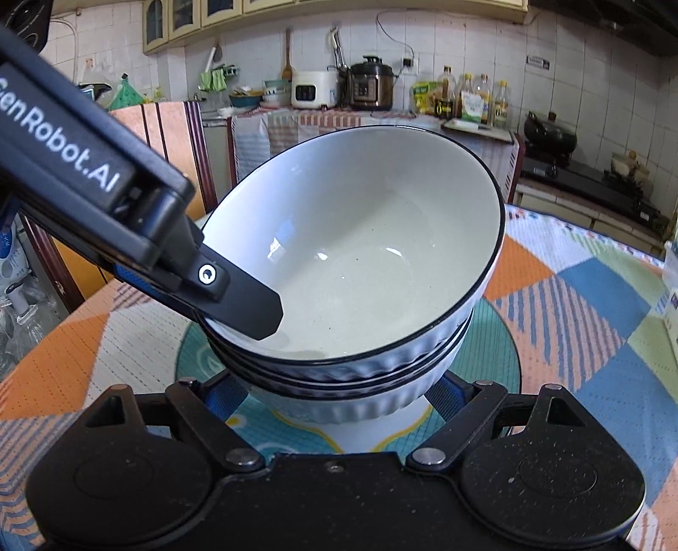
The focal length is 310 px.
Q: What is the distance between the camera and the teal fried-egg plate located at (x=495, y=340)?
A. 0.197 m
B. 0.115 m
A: A.
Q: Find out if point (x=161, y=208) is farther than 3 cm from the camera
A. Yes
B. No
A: A.
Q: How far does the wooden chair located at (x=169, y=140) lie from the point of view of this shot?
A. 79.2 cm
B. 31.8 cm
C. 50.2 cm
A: C.
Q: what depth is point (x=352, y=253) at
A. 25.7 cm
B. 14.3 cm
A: B.
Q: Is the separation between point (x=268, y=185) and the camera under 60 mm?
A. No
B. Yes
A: A.
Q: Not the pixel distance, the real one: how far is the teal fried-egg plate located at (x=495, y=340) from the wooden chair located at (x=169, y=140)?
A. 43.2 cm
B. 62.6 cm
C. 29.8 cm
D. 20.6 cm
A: B.
